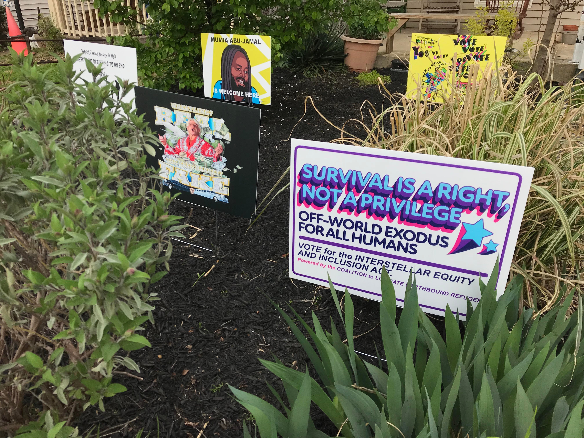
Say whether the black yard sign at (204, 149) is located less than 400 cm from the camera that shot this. yes
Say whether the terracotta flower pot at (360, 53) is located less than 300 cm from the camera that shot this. no
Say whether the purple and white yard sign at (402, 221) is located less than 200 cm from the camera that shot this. yes
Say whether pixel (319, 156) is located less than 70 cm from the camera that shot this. no
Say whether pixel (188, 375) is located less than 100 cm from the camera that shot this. no
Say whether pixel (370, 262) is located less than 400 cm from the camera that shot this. yes
